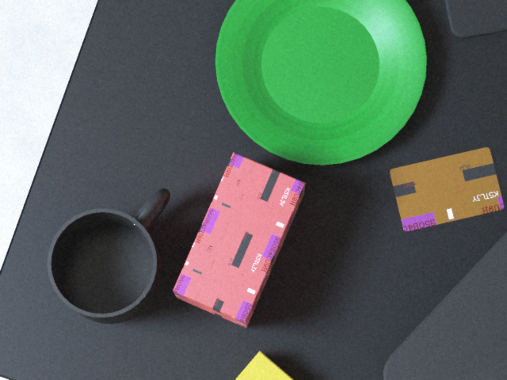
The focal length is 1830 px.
The card seen at <447, 189> has a depth from the camera of 1.52 m.
Seen from the camera, the box seen at <239, 240> lies at a depth of 1.44 m.
As far as I can tell, the mug seen at <108, 262> is 1.51 m from the camera.
